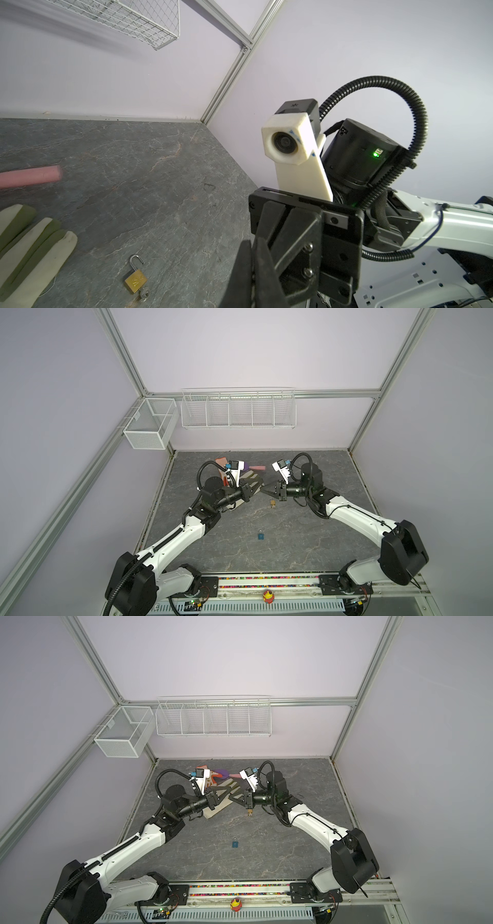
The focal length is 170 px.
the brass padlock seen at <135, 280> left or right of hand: left
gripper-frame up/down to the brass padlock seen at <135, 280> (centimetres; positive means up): -21.3
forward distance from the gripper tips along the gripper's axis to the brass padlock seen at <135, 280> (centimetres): 10.5
